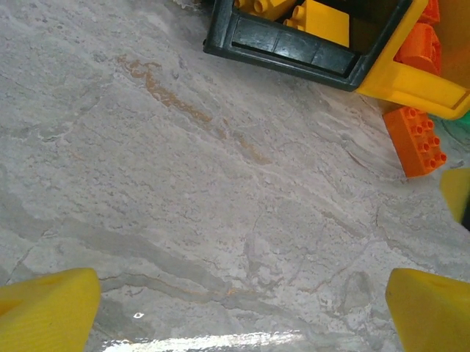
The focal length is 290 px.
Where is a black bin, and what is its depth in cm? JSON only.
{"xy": [244, 37], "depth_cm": 17.7}
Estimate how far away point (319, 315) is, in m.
0.215
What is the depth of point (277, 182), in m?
0.217
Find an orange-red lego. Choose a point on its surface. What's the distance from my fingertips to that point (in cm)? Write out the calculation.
Where the fingertips would meet: at (242, 284), depth: about 9.3 cm
Orange-red lego: at (410, 127), depth: about 24.9 cm
Ahead = object depth - fingertip depth = 24.9 - 9.3 = 15.6 cm
Right of the fingertips: about 14.8 cm
Down from the fingertips: about -7.7 cm
Total distance = sqrt(ahead^2 + right^2 + down^2) = sqrt(15.6^2 + 14.8^2 + (-7.7)^2) = 22.8 cm
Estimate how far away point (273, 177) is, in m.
0.216
